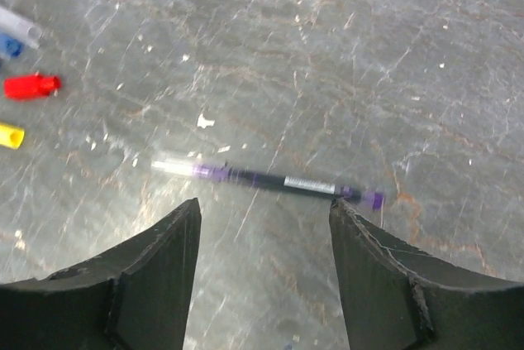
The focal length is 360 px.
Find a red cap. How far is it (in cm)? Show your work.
Pixel: (30, 86)
Opposite edges: (4, 91), (60, 82)
Size in the image = sqrt((60 - 4)**2 + (91 - 82)**2) = 57 px
True size ~ 3.6 cm
Depth = focal length * true size / size in the image = 360 * 3.6 / 57 = 22.7 cm
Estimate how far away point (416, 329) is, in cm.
6.3
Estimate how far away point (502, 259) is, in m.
0.21
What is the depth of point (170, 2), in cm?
24.4
